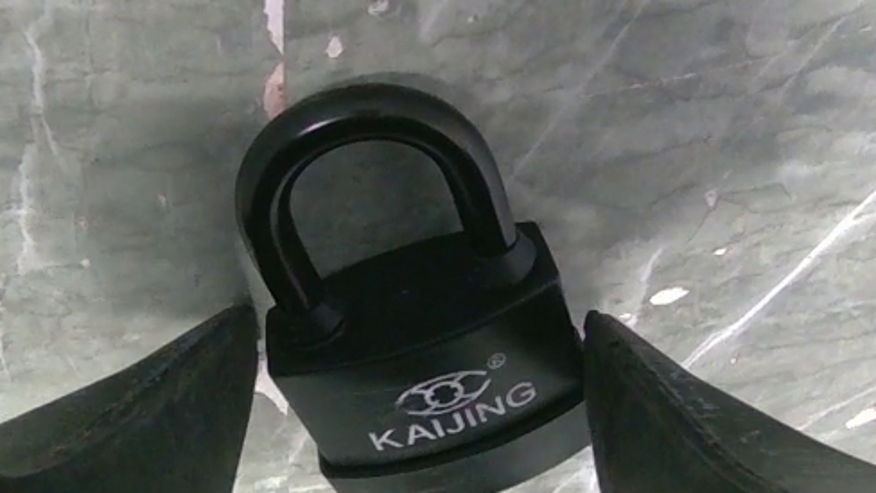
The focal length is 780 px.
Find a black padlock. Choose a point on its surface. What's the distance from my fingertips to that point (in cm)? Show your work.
Where the fingertips would meet: at (418, 325), depth ≈ 14.9 cm
Black padlock: at (446, 400), depth ≈ 13.5 cm
Forward = object depth − fingertip depth = 13.5 − 14.9 = -1.4 cm
Right of the fingertips ≈ 0.5 cm
Down from the fingertips ≈ 1.2 cm
Distance = √(forward² + right² + down²) = √((-1.4)² + 0.5² + 1.2²) = 1.9 cm
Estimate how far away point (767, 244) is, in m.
0.167
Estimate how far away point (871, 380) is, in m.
0.218
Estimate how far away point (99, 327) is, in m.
0.144
